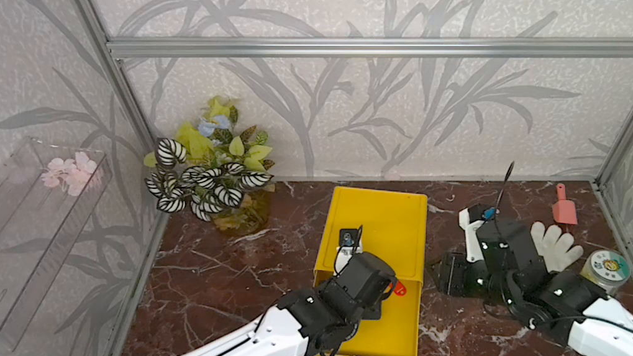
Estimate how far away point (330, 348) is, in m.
0.590
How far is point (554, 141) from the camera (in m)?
1.188
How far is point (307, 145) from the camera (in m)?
1.188
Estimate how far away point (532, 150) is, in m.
1.217
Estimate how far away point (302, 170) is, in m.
1.255
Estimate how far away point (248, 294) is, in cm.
100.9
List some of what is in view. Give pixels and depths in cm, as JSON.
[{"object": "pink plastic scoop", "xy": [565, 213], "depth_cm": 113.2}]
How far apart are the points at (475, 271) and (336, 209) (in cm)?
31.0
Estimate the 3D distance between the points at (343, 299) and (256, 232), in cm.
56.8
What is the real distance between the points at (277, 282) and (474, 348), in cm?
44.9
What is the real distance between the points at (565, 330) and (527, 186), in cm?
74.7
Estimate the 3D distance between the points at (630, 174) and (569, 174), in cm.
15.0
